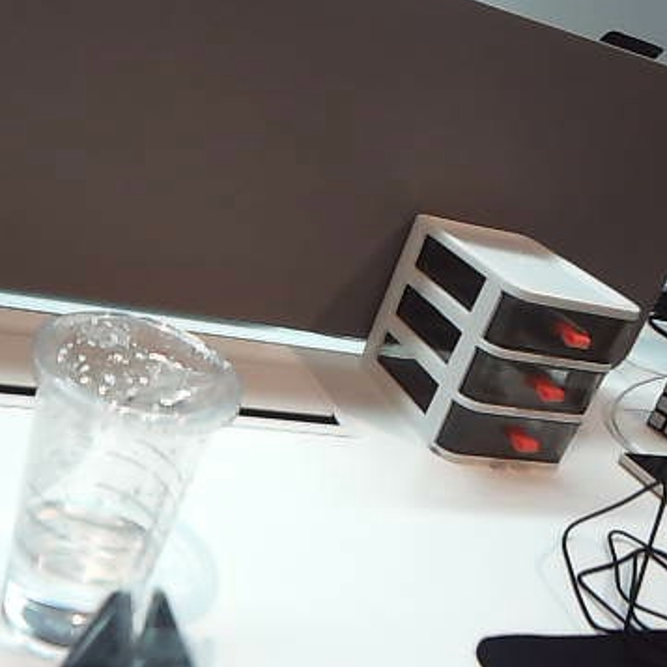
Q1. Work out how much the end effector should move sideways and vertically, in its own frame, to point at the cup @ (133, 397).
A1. left 2.9 cm / down 12.9 cm

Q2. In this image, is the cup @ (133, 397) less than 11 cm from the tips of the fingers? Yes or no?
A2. no

